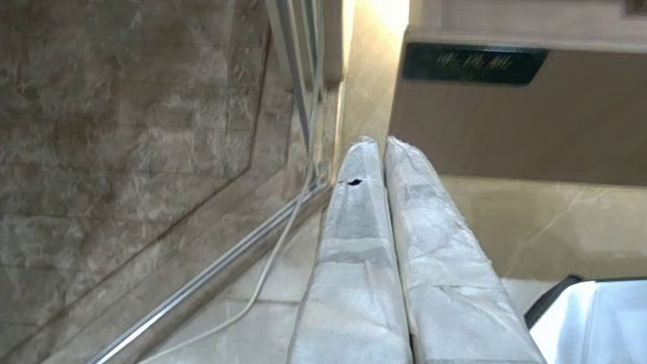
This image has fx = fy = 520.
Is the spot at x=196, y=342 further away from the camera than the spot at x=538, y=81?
yes
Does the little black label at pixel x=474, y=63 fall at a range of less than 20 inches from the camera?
yes
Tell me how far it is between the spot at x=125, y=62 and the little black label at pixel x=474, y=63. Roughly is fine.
23 inches
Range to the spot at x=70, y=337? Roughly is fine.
24 inches
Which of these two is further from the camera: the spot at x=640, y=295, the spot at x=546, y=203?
the spot at x=546, y=203
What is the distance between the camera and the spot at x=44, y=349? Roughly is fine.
24 inches
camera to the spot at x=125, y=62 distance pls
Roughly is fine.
30 inches
